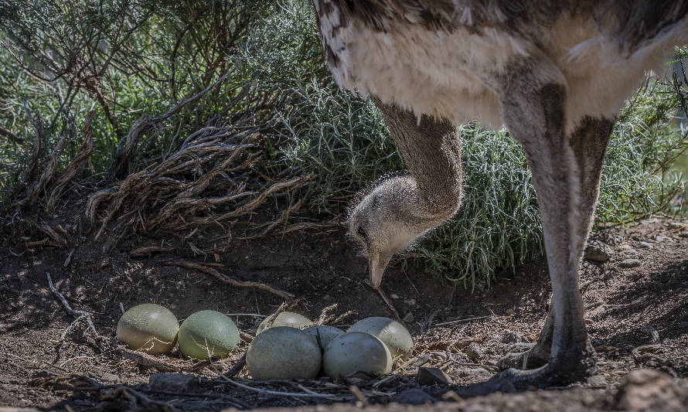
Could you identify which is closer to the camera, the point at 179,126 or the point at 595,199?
the point at 595,199

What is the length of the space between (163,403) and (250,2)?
3.43 metres

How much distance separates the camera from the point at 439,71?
278 centimetres

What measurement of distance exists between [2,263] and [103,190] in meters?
0.76

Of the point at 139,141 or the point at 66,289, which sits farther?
the point at 139,141

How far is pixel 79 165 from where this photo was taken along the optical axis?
4.49m

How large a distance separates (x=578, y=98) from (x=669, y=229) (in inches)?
112

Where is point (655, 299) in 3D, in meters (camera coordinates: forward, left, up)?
(3.83, -1.81, -0.54)

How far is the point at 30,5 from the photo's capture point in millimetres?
4723

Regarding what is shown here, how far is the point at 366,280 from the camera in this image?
4.46 metres

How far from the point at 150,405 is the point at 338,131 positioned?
2513 millimetres

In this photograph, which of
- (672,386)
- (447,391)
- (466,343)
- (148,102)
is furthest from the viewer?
(148,102)

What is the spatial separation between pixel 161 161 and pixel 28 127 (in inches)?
58.3

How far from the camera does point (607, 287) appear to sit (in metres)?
4.32

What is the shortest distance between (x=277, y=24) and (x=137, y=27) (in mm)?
1064

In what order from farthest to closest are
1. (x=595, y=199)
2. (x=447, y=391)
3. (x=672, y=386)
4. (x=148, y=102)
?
(x=148, y=102) > (x=595, y=199) > (x=447, y=391) > (x=672, y=386)

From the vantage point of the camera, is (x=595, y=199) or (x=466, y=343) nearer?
(x=595, y=199)

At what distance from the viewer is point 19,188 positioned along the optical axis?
14.9 feet

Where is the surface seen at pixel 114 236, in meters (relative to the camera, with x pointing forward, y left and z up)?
(4.36, 1.52, -0.20)

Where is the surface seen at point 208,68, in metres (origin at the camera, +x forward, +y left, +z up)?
(5.19, 1.07, 1.08)

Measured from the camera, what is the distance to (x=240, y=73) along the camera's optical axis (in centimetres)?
481

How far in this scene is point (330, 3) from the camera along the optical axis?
2840 millimetres

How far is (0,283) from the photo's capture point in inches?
159
